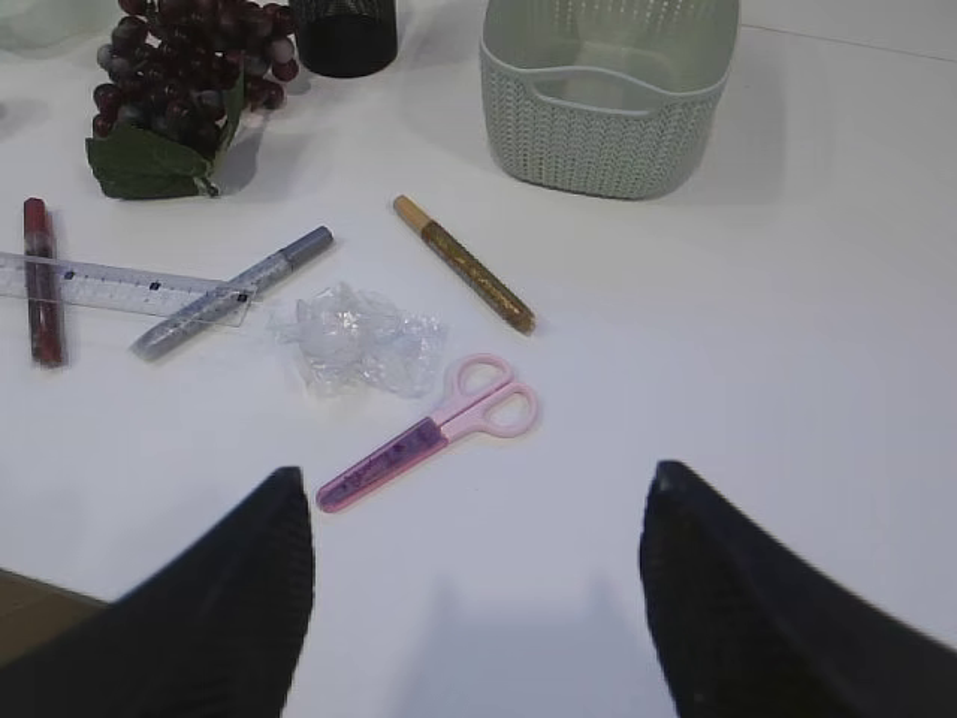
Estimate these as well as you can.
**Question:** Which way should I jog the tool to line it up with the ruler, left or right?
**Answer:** left

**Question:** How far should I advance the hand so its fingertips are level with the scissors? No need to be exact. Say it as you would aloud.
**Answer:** twenty-three centimetres

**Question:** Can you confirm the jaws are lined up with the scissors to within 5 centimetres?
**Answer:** no

